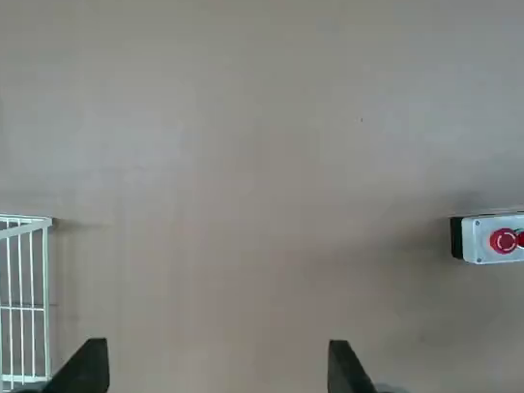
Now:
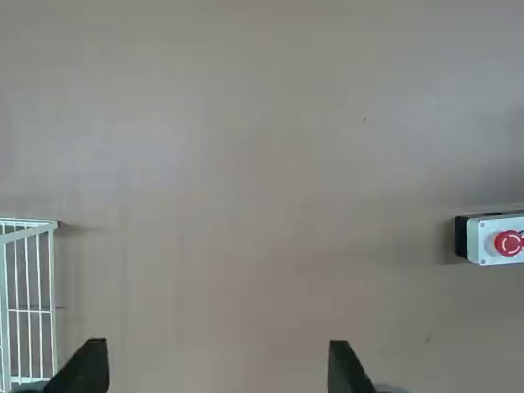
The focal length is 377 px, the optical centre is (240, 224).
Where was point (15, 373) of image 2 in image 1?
[7, 371]
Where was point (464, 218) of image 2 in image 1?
[459, 218]
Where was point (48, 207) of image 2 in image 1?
[43, 204]
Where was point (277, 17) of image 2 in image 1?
[276, 15]
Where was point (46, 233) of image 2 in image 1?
[40, 230]
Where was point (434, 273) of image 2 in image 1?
[429, 273]
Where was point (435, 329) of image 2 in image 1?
[430, 329]
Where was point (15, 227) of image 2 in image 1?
[9, 224]
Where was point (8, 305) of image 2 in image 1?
[0, 302]
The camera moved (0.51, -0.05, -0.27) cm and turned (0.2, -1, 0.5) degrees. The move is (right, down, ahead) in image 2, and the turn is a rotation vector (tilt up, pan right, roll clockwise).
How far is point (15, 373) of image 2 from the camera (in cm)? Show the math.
Match in image 1: (7, 371)
Lens distortion: small
Corrected for the turn = (7, 371) rotated by (-0.2, 1, -0.5) degrees = (17, 373)
Disparity in x = 17 - 15 = 2 px, too small to triangulate
Depth: about 68.3 cm
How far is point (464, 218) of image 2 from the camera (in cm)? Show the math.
Match in image 1: (459, 218)
Lens distortion: small
Corrected for the turn = (459, 218) rotated by (-0.2, 1, -0.5) degrees = (468, 217)
Disparity in x = 468 - 464 = 4 px, too small to triangulate
Depth: about 60.3 cm
